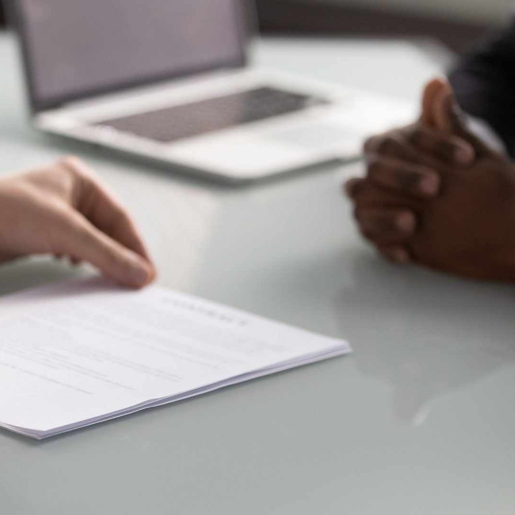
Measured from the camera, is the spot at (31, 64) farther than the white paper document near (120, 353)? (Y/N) Y.
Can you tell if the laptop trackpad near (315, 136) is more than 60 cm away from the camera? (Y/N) Y.
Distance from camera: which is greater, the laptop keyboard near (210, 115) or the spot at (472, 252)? The laptop keyboard near (210, 115).
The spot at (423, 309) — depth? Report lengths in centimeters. 92 cm.
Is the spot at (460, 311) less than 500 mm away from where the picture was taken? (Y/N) N.
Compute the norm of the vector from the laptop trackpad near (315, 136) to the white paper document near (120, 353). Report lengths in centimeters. 50 cm.
